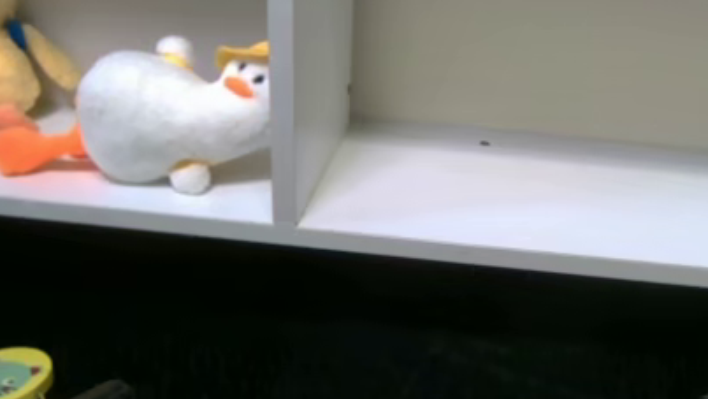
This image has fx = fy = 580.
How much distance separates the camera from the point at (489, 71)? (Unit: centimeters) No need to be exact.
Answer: around 44 centimeters
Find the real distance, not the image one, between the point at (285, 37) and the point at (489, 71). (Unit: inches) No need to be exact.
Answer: around 9 inches
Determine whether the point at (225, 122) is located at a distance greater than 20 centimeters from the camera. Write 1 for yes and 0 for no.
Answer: 1
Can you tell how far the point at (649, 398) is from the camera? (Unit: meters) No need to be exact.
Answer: around 0.32 meters
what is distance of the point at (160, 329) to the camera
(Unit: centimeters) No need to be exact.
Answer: around 38 centimeters
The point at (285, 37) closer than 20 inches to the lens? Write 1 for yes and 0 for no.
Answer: 1
